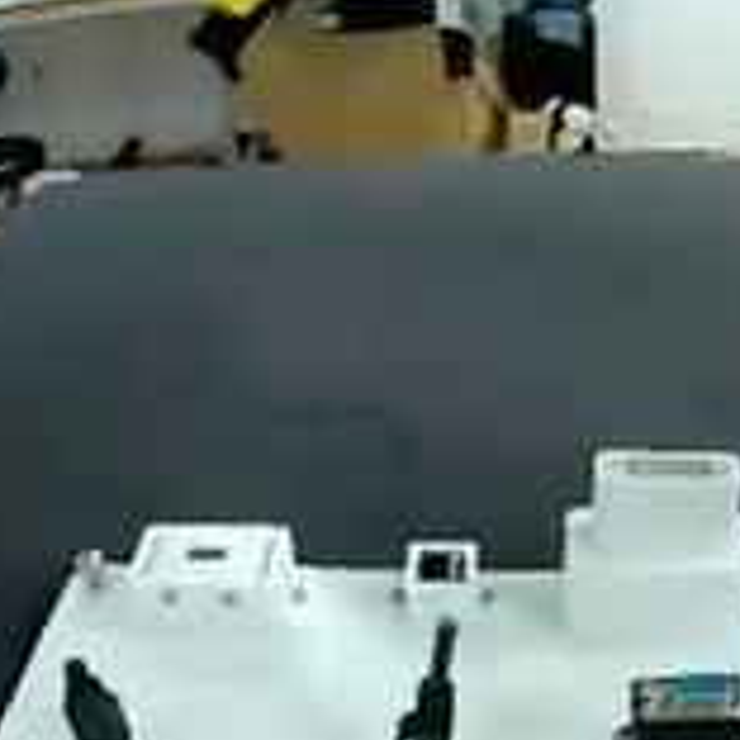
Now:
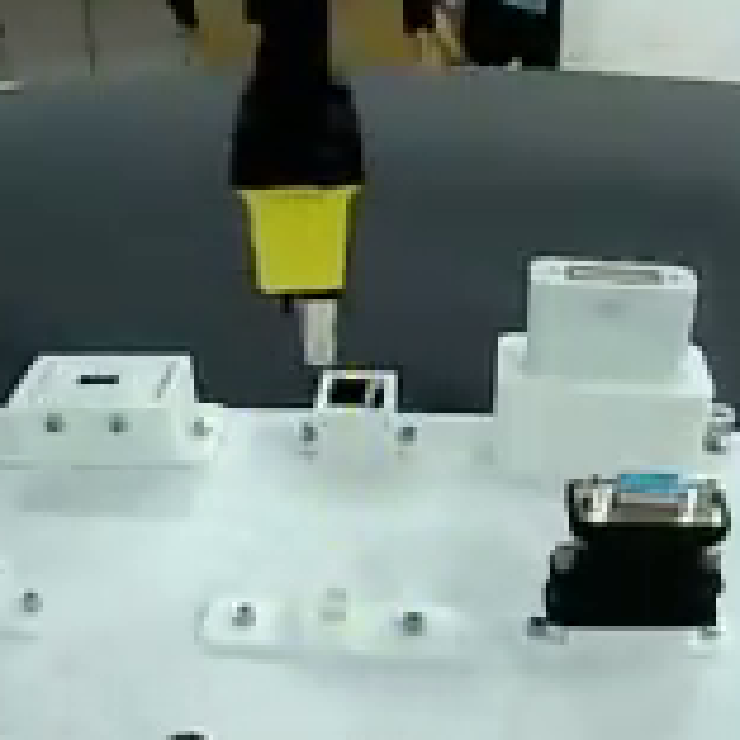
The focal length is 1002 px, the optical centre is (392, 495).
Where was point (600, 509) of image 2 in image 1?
[657, 707]
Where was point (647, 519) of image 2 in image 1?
[697, 715]
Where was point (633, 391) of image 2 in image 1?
[687, 568]
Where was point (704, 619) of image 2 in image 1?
out of view
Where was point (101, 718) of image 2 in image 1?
out of view
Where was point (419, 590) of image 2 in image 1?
out of view
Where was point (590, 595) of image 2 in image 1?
out of view
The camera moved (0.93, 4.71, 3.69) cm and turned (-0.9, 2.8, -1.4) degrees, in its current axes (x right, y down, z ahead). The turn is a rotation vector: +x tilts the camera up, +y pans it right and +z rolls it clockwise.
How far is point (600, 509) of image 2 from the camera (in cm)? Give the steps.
Same point in image 1: (657, 707)
Lens distortion: too large to triangulate
Estimated depth ~ 20.3 cm
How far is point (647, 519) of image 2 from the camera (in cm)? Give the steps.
Same point in image 1: (697, 715)
Lens distortion: too large to triangulate
Estimated depth ~ 20.1 cm
